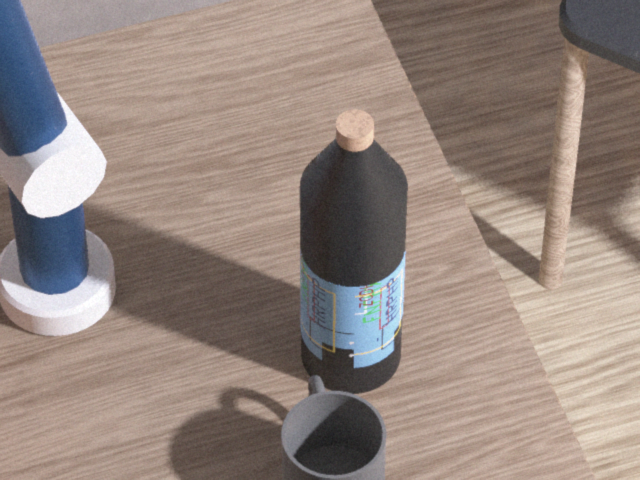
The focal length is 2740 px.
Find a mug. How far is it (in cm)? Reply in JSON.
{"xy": [333, 437], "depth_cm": 233.0}
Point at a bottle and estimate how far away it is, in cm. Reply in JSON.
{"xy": [352, 259], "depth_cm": 222.6}
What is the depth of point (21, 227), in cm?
233.8
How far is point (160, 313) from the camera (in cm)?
243.1
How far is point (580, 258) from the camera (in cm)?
326.1
